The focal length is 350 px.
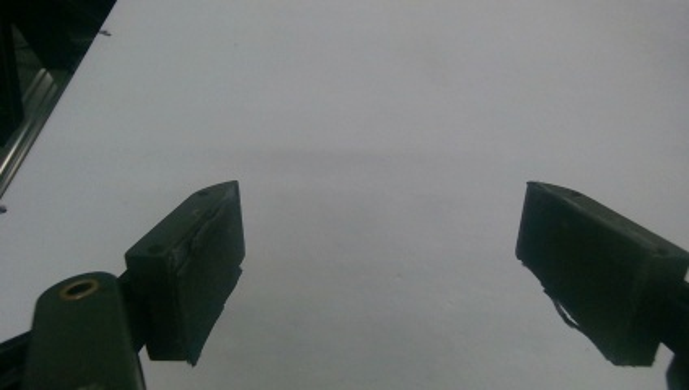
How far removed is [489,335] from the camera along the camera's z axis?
13.2 centimetres

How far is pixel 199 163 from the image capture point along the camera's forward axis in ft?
0.539

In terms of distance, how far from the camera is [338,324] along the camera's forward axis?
0.129 metres

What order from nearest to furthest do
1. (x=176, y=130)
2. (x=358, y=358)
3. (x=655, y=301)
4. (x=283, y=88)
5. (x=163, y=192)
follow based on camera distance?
(x=655, y=301), (x=358, y=358), (x=163, y=192), (x=176, y=130), (x=283, y=88)

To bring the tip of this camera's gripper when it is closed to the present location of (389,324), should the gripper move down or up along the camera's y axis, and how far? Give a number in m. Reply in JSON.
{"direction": "down", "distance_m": 0.046}

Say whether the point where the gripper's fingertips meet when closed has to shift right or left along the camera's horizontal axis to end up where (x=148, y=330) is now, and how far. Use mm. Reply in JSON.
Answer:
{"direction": "left", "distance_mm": 46}

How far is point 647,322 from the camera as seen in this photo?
67 millimetres

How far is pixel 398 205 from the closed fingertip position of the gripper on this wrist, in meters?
0.052

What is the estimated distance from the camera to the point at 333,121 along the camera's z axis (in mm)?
188

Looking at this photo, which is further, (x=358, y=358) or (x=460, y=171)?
(x=460, y=171)

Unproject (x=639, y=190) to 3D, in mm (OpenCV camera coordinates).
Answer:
(154, -2, 183)

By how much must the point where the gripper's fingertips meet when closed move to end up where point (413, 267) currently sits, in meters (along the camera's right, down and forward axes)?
(0.018, 0.028, 0.033)

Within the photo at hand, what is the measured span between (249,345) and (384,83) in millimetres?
159

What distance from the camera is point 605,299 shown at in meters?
0.073

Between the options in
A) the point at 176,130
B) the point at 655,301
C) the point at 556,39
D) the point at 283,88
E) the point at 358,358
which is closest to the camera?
the point at 655,301

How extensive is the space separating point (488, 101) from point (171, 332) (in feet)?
0.676

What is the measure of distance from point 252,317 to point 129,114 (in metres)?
0.125

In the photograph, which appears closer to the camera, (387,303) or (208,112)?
(387,303)

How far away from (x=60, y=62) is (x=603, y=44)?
1.415m

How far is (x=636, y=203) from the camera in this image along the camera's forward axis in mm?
177

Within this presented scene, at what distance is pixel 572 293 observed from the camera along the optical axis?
82mm

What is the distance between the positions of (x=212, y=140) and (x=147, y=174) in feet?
0.109

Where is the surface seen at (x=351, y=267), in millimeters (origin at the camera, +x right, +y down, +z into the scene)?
(3, 29, 142)

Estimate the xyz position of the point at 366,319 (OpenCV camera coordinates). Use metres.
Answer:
(0.008, 0.046, 0.131)

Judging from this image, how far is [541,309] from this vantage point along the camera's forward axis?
140 millimetres

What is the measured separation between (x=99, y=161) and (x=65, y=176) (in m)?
0.014
